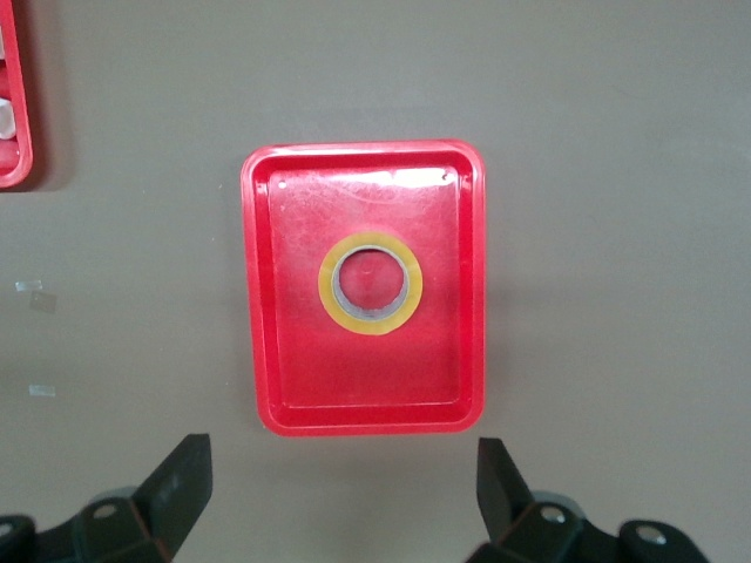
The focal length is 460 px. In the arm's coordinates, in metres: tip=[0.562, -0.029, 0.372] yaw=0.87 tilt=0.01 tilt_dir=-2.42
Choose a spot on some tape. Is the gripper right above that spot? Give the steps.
Tape: pixel (364, 321)
Where the gripper would land: (370, 298)
Error right in the image ≈ -0.005 m
Error up in the image ≈ -0.019 m
Image right, in the arm's axes = (cos(yaw), sin(yaw)) = (cos(0.87), sin(0.87)) = (0.645, 0.764)
Image up, in the arm's axes = (-sin(yaw), cos(yaw)) = (-0.764, 0.645)
Move = error right · image right + error up · image up = -0.005 · (0.645, 0.764) + (-0.019) · (-0.764, 0.645) = (0.011, -0.016) m
Target = tip + move = (0.562, -0.029) + (0.011, -0.016) = (0.573, -0.045) m
Distance to move = √(0.011² + (-0.016)²) = 0.019 m
Lined up (within 0.02 m)? 0.019 < 0.02, so yes
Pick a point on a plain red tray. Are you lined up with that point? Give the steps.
Plain red tray: pixel (332, 380)
Where the gripper would land: (370, 298)
Error right in the image ≈ -0.047 m
Error up in the image ≈ -0.101 m
Image right, in the arm's axes = (cos(yaw), sin(yaw)) = (cos(0.87), sin(0.87)) = (0.645, 0.764)
Image up, in the arm's axes = (-sin(yaw), cos(yaw)) = (-0.764, 0.645)
Move = error right · image right + error up · image up = -0.047 · (0.645, 0.764) + (-0.101) · (-0.764, 0.645) = (0.047, -0.101) m
Target = tip + move = (0.562, -0.029) + (0.047, -0.101) = (0.609, -0.130) m
Distance to move = √(0.047² + (-0.101)²) = 0.111 m
Lined up (within 0.02 m)? 0.111 ≥ 0.02, so no
